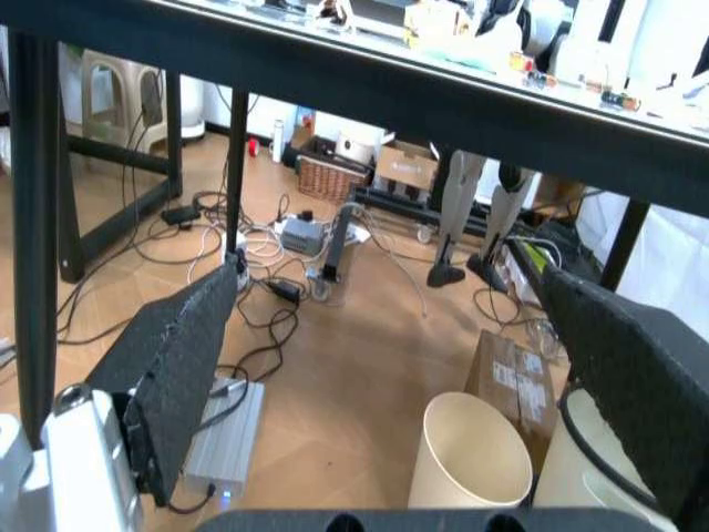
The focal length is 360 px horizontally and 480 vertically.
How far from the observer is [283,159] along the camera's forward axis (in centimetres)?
261.5

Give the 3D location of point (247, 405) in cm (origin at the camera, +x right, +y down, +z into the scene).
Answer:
(-28.7, 28.6, 97.5)

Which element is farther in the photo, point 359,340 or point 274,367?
point 359,340

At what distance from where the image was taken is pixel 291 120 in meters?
2.693

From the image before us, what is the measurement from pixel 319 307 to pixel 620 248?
0.999 meters

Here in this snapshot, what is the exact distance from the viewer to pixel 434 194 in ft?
6.669

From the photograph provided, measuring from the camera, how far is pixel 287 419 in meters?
1.023

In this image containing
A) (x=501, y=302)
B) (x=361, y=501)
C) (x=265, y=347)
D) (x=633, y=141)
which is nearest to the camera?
(x=633, y=141)

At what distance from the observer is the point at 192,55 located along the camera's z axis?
31.8 cm

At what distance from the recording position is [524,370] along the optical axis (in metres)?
1.033

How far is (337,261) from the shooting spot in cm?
140.7

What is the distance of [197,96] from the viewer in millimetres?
2439

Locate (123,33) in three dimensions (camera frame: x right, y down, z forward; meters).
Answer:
(-0.207, -0.156, 0.319)

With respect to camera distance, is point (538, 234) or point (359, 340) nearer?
point (359, 340)

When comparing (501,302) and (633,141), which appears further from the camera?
(501,302)

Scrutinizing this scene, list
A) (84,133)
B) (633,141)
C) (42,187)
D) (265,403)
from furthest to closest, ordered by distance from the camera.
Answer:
1. (84,133)
2. (265,403)
3. (42,187)
4. (633,141)

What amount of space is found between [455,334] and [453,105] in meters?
1.290

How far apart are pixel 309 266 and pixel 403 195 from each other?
782 millimetres

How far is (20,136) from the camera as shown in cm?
42.9

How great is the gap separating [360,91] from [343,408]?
90.4 centimetres

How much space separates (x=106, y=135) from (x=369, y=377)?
5.894 ft

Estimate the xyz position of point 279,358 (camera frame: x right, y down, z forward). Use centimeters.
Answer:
(-24.3, 23.2, 119.1)

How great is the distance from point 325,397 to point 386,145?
143.0 cm
